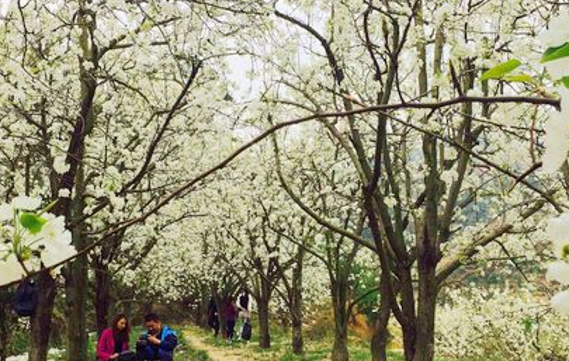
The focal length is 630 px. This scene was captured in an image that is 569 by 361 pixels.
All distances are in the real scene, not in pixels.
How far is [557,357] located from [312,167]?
787cm

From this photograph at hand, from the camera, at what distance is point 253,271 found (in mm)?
22677

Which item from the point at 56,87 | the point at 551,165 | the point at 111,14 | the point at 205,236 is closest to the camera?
the point at 551,165

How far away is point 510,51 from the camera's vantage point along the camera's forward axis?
6.60m

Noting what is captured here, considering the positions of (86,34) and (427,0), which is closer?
(427,0)

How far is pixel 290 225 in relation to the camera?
63.0 feet

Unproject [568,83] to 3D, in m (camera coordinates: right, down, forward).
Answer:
(0.48, -0.16, 1.07)

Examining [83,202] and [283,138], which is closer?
[83,202]

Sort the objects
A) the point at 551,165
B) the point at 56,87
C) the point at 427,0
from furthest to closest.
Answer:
the point at 56,87, the point at 427,0, the point at 551,165

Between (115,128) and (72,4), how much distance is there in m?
5.62

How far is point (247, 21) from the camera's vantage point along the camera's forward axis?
6.65 meters

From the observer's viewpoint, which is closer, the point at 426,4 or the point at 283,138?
the point at 426,4

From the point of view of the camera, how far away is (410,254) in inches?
348

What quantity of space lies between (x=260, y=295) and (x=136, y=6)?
17.6 m

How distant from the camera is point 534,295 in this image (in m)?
22.0

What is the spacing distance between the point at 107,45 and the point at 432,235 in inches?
201

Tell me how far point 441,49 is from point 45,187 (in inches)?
384

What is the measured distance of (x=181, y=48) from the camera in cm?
804

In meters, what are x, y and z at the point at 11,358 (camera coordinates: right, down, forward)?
(-7.12, 4.66, 16.02)

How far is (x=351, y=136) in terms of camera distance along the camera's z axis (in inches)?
298

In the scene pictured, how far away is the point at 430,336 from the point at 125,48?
6.23 m

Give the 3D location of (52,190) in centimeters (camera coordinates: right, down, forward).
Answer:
(-374, 16, 1004)

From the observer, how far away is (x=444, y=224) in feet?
27.1
